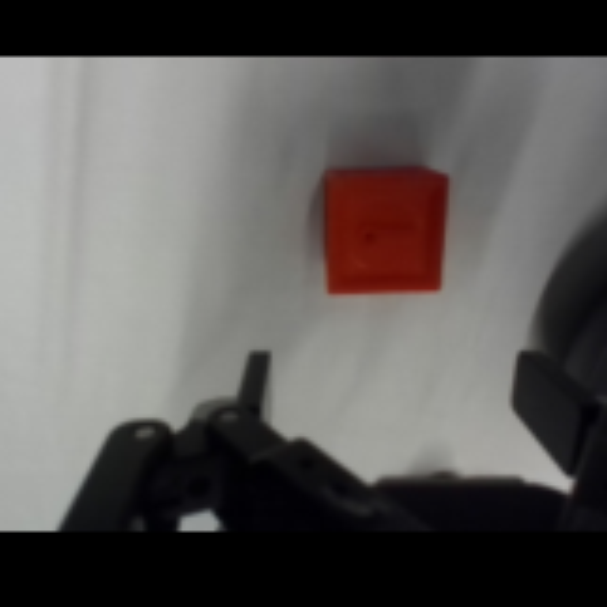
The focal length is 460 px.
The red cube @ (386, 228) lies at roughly 0.212 metres from the camera.
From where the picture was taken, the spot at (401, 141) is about 0.243 metres away.
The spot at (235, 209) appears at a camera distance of 0.260 metres.
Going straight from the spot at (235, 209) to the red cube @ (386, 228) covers 0.093 metres.
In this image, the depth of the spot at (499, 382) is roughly 0.289 metres.
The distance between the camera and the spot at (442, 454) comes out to 0.309 metres.
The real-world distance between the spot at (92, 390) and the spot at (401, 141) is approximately 0.249 metres.
